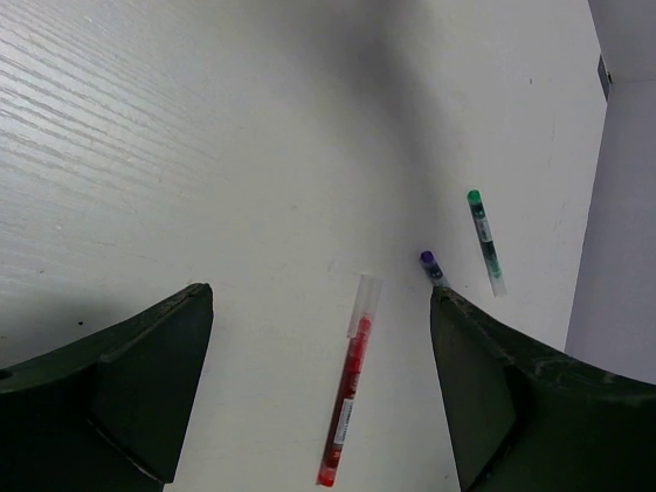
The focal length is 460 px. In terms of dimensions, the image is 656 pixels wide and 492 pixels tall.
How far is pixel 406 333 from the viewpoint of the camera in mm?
364

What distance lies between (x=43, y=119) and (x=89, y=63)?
28 millimetres

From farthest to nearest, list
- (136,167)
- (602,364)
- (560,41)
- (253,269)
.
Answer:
1. (602,364)
2. (560,41)
3. (253,269)
4. (136,167)

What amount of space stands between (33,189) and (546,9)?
1.874ft

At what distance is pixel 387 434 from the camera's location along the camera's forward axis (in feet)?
1.185

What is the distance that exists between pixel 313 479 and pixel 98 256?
20.5cm

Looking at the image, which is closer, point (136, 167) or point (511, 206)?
point (136, 167)

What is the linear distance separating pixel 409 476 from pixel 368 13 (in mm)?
367

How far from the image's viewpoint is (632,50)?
0.762 metres

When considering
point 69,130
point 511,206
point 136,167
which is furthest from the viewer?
point 511,206

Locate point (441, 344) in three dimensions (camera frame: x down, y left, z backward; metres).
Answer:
(0.028, -0.033, -0.131)

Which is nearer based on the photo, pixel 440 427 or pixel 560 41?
pixel 440 427

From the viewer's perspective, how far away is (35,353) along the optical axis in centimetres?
16.9

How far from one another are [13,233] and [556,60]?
0.617m

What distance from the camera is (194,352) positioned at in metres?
0.135

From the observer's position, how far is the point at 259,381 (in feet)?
0.827

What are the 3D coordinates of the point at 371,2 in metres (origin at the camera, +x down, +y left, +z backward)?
(-0.154, -0.028, -0.288)

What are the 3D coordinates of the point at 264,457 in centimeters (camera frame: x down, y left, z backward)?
(12.1, 3.6, -26.2)

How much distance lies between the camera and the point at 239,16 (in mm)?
218

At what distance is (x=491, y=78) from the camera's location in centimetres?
43.1

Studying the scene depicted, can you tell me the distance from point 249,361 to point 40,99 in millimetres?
154

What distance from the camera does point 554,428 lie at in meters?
0.063

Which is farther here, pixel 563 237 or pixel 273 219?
pixel 563 237
